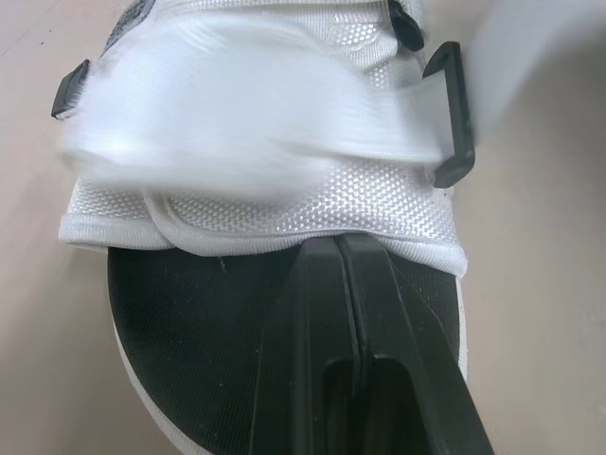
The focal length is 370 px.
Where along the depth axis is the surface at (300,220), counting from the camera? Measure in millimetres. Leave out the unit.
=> 86
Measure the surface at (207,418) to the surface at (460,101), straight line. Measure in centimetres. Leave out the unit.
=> 9.1
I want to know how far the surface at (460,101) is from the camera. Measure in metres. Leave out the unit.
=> 0.085
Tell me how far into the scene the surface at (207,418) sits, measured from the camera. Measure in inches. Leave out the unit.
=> 3.1
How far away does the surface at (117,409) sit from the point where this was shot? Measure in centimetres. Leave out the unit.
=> 9.3
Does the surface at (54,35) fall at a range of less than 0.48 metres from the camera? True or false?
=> True.
